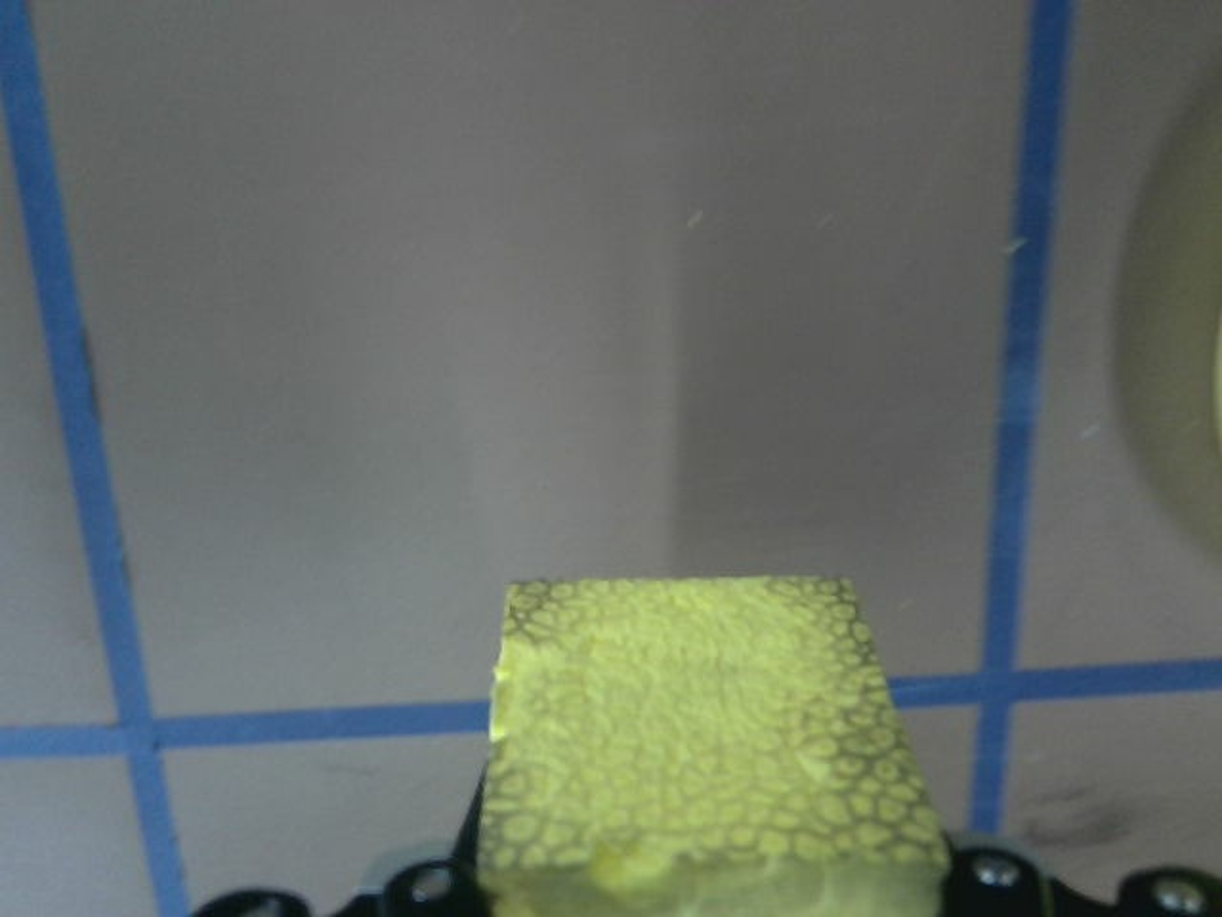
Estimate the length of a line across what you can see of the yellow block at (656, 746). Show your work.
Physical size ≈ 5.6 cm
Edges: (493, 746), (907, 746)
Size in pixels = 907 - 493 = 414 px
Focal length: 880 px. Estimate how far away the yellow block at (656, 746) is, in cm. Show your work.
Depth = focal length * physical size / size in pixels = 880 * 5.6 / 414 = 11.9 cm
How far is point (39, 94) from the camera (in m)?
0.208
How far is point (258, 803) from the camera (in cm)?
25.9
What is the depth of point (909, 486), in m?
0.235
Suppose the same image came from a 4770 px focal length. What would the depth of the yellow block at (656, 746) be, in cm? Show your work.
Depth = focal length * physical size / size in pixels = 4770 * 5.6 / 414 = 64.5 cm
